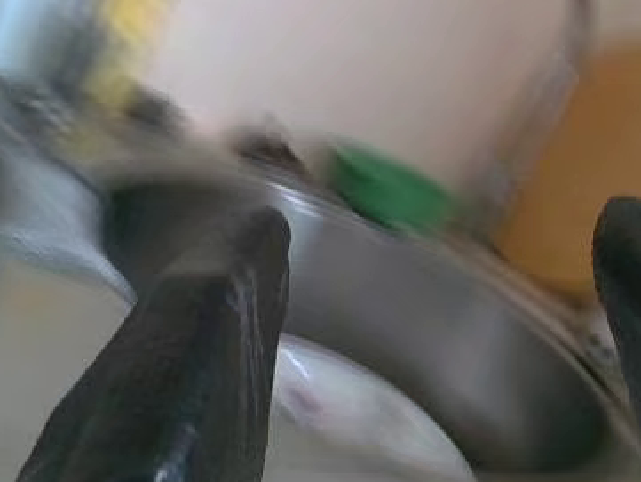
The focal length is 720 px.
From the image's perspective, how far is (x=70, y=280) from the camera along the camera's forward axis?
33.3 cm

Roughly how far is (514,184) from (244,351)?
0.72 metres

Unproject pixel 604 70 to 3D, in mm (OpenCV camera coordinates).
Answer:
(313, -188, 758)

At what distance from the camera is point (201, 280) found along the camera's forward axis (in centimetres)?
7.5

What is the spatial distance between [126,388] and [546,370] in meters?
0.54

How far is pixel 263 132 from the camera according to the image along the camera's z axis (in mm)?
708

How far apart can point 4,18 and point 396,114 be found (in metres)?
0.39

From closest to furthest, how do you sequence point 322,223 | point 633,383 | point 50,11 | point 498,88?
point 633,383
point 50,11
point 322,223
point 498,88

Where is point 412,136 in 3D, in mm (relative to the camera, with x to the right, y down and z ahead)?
(102, -116, 778)

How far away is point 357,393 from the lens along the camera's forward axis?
0.61 meters

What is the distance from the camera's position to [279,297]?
0.326 ft

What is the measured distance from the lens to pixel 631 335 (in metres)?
0.09

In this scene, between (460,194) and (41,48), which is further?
(460,194)

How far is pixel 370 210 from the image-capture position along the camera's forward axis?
67.6 centimetres

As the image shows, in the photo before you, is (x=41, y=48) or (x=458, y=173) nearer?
(x=41, y=48)

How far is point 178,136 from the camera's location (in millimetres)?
637

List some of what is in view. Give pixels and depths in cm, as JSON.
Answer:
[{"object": "plate", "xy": [361, 417], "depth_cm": 58.8}]

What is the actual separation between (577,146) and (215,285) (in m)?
0.73
